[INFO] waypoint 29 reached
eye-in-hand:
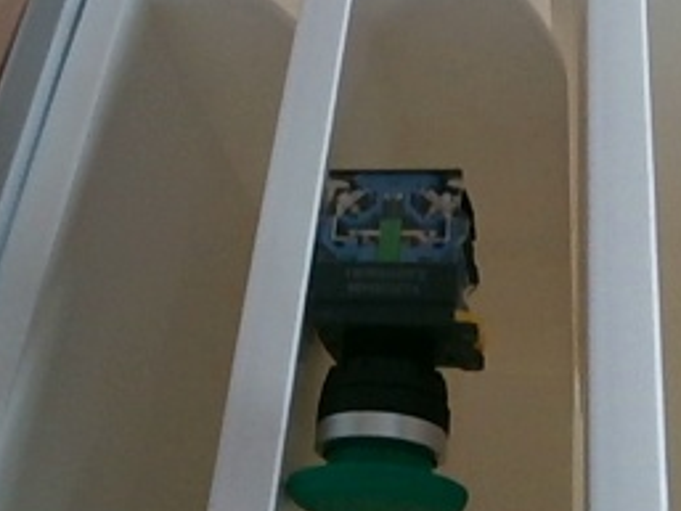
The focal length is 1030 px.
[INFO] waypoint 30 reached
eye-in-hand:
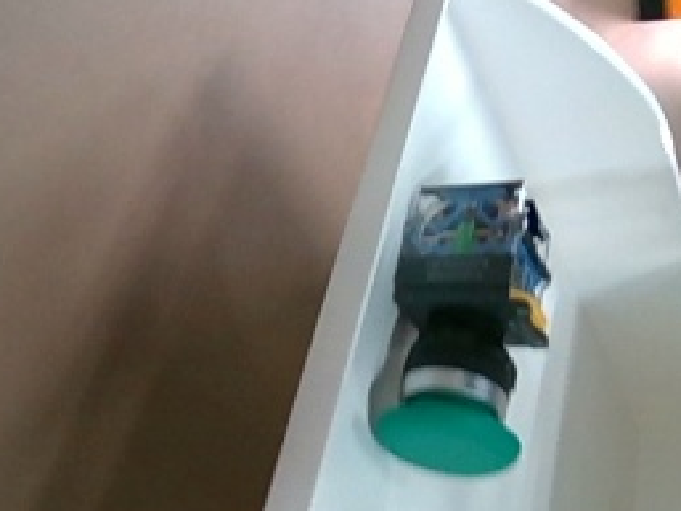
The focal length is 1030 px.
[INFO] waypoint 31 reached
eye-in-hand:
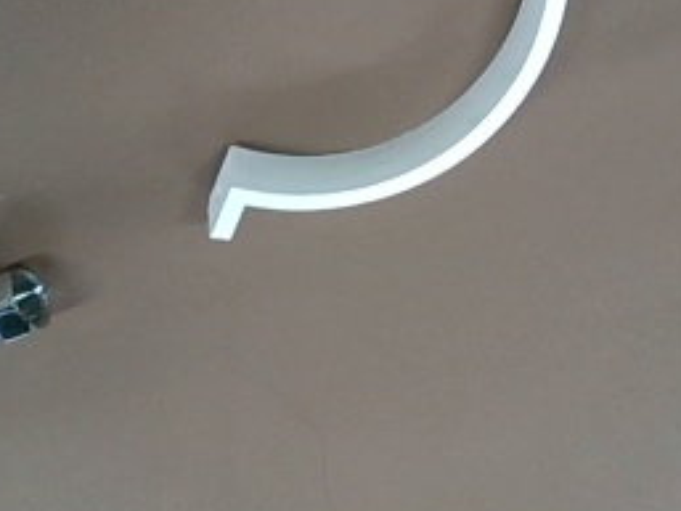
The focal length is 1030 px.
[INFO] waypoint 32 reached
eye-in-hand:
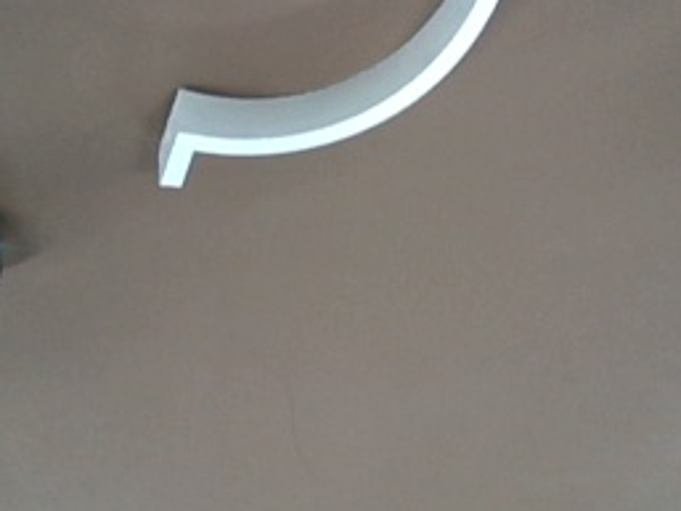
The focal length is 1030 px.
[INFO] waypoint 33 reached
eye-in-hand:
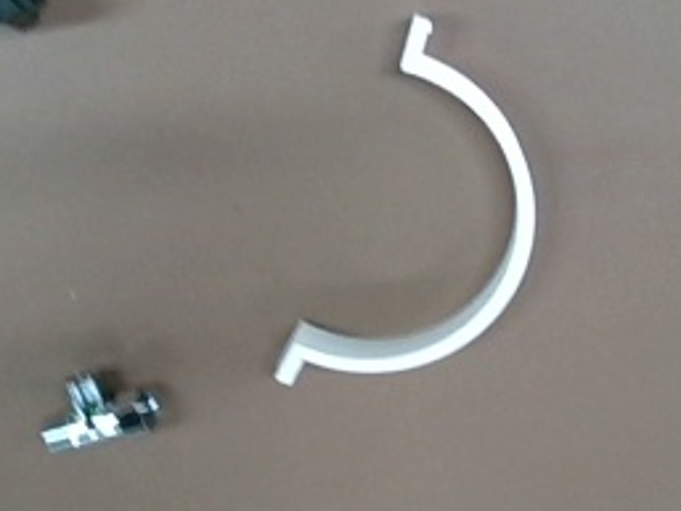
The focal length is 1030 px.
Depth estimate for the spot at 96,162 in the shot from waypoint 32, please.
Its depth is about 36.0 centimeters.

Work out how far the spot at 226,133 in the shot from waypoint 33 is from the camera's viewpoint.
Maybe 50.6 centimeters.

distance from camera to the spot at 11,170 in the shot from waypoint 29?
24.2 centimeters, roughly.

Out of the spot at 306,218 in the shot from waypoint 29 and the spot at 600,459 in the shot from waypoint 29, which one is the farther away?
Farther: the spot at 306,218 in the shot from waypoint 29

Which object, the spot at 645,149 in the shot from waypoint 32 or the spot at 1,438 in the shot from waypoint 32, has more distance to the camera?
I'd go with the spot at 1,438 in the shot from waypoint 32.

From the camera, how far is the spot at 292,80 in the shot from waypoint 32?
The camera is 34.8 centimeters from the spot at 292,80 in the shot from waypoint 32.

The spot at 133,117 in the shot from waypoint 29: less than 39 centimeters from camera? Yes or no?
yes

